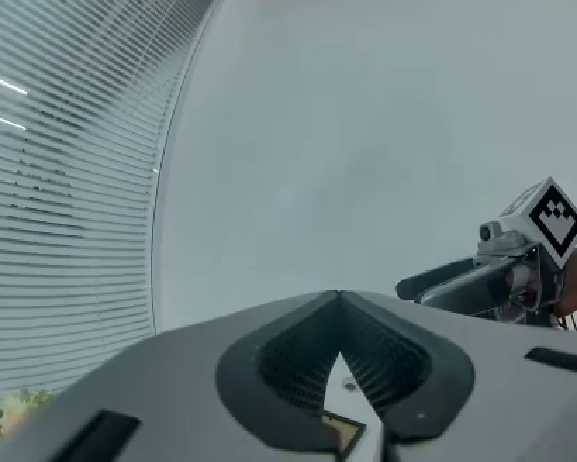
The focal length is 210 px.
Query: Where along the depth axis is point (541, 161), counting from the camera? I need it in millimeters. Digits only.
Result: 310
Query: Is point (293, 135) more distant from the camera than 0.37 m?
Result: Yep.
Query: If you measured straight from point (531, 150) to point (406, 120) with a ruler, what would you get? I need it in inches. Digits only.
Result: 16.0
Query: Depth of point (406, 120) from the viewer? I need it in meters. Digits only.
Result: 0.515
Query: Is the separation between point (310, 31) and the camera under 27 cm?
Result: Nope.
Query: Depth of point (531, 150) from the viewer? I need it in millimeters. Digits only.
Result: 322
